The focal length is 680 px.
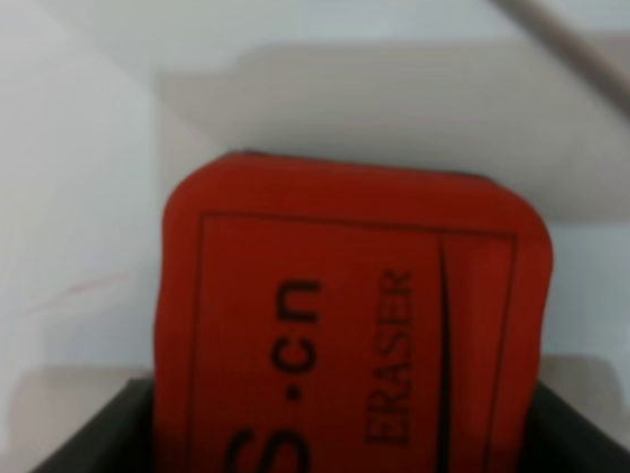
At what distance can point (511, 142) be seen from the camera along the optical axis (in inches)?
4.44

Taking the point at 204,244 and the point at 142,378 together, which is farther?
the point at 142,378

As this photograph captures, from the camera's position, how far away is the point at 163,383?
0.097m

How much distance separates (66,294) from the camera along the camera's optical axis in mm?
120

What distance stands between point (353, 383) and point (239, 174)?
3.4 centimetres

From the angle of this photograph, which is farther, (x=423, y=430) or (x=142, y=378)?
(x=142, y=378)

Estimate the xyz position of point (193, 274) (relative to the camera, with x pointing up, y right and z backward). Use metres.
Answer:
(-0.005, -0.017, -0.095)

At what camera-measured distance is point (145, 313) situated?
0.121 metres

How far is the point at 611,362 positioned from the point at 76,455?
0.295 feet

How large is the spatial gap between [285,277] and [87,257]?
40mm

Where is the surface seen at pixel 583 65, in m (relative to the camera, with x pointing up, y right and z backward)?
(0.028, 0.043, -0.112)

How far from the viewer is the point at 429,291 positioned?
9.6cm

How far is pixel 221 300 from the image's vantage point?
96mm

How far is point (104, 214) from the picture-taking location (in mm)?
115

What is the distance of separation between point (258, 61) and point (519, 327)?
0.057 m

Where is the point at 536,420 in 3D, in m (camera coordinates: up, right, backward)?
(-0.026, 0.031, -0.098)

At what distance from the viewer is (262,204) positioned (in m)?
0.094

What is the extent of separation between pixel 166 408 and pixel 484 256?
0.050 meters

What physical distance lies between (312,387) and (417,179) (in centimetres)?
3.3

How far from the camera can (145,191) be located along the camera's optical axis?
11.4 centimetres
